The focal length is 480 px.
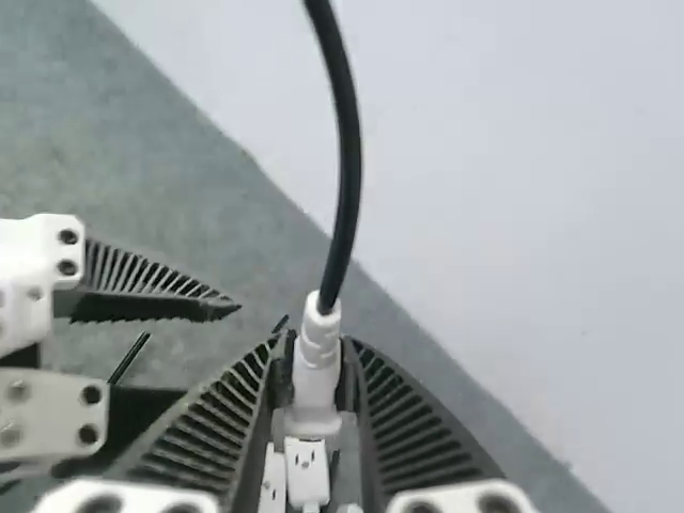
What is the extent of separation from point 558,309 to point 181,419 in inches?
16.57

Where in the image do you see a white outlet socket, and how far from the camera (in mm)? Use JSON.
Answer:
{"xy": [299, 476], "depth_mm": 332}

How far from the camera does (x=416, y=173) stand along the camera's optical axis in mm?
467

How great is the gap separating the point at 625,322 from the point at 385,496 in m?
0.41

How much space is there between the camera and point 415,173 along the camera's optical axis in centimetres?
46.8

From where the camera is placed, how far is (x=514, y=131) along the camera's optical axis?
1.315ft

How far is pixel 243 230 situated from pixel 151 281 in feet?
0.98

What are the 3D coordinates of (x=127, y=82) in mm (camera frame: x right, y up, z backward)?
(-233, 181, -503)

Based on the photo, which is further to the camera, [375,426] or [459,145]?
[459,145]

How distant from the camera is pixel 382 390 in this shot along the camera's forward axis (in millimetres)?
106

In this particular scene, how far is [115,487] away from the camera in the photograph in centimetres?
7.4

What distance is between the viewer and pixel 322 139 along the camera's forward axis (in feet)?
1.67

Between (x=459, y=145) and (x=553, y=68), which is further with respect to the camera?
(x=459, y=145)

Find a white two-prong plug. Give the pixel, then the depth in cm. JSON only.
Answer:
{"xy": [319, 340], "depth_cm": 11.8}

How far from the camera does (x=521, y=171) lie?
412mm

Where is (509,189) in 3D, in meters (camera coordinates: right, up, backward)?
(0.139, 0.059, -0.424)

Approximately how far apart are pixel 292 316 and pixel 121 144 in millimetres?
228

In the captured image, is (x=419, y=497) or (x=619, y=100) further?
(x=619, y=100)

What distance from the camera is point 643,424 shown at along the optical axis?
44.9 centimetres
